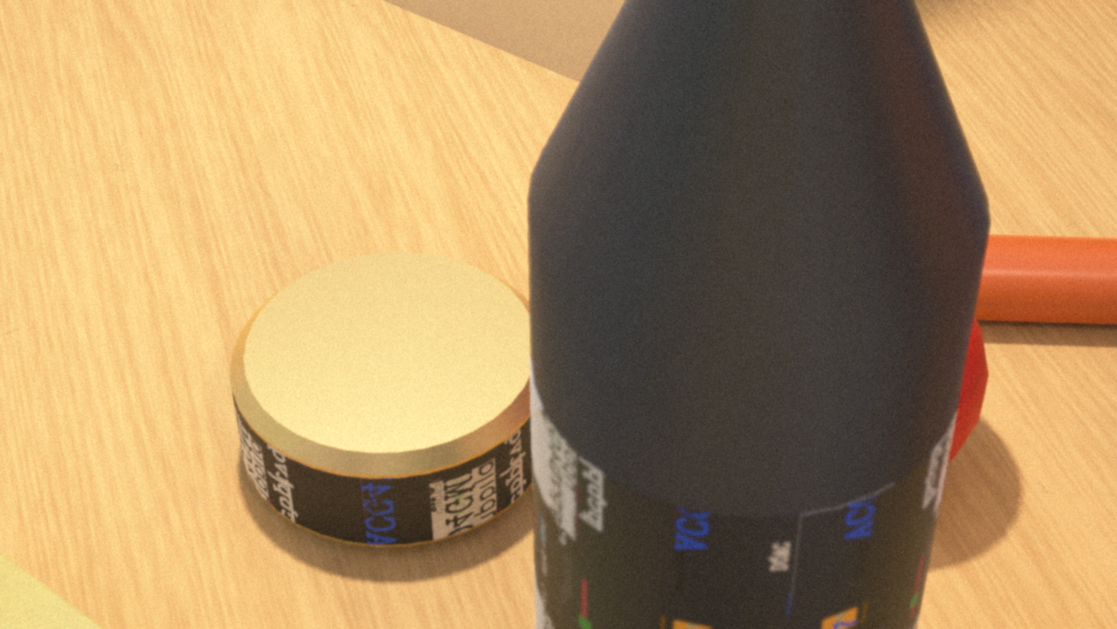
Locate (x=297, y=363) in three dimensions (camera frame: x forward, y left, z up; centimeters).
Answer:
(51.6, 6.8, -1.3)

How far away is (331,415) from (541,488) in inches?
6.13

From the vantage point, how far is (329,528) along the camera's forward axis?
50.9 cm

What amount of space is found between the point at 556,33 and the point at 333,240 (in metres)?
0.113

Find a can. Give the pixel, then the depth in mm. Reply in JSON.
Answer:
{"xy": [387, 399], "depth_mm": 506}

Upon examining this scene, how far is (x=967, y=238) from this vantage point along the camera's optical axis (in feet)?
1.017

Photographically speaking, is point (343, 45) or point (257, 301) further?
point (343, 45)

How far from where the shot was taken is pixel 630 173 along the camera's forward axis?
0.979ft

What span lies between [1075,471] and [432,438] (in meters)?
0.176

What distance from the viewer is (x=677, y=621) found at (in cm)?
34.3

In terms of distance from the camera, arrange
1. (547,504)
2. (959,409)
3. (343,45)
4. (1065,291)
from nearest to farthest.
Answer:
1. (547,504)
2. (959,409)
3. (1065,291)
4. (343,45)

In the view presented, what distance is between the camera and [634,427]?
12.49 inches

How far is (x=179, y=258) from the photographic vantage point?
0.602 metres

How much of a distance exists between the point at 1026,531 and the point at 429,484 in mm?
157

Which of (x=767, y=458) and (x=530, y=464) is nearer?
(x=767, y=458)

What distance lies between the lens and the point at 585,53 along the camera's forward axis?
0.659 meters

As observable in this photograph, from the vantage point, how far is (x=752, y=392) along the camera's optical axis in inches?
11.95

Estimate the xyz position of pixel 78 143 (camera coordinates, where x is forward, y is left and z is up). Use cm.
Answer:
(64.5, 15.6, 5.6)
